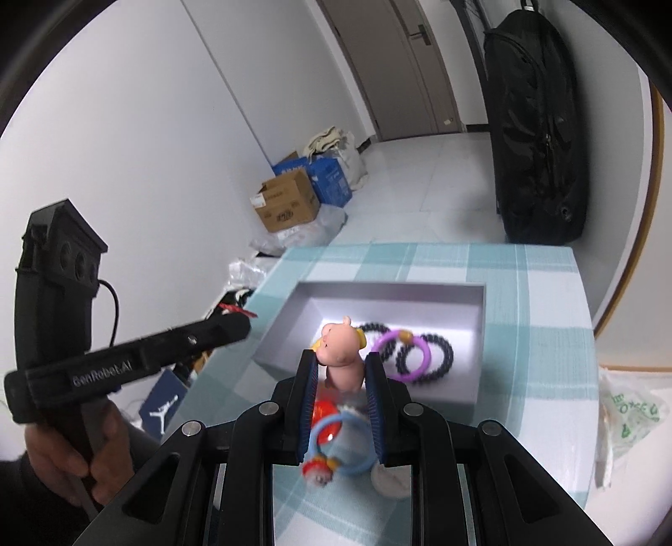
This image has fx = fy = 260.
Between point (x=490, y=208) and the red charm at (x=315, y=473), the one more in the foreground is the red charm at (x=315, y=473).
The red charm at (x=315, y=473) lies at a distance from point (x=165, y=140) of about 122 centimeters.
From where the picture was taken, point (x=378, y=481) is about 16 centimeters away.
The picture puts point (x=263, y=274) at a depth of 110 centimeters.
